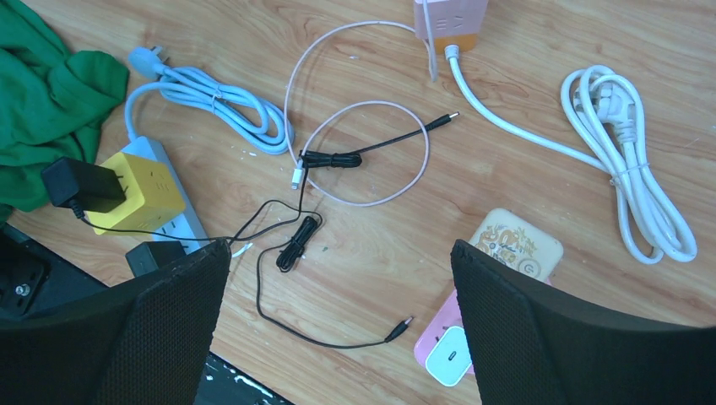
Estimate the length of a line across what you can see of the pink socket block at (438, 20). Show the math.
Real size ≈ 5.8 cm
Opposite edges: (414, 20), (482, 20)
Apparent size = 482 - 414 = 68 px
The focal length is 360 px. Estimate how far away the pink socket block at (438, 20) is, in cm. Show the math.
Distance from the camera = focal length * real size / apparent size = 360 * 5.8 / 68 = 30.7 cm
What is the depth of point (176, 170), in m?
0.42
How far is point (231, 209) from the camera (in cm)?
39.9
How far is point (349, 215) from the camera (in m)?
0.37
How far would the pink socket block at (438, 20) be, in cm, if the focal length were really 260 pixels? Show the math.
Distance from the camera = focal length * real size / apparent size = 260 * 5.8 / 68 = 22.2 cm
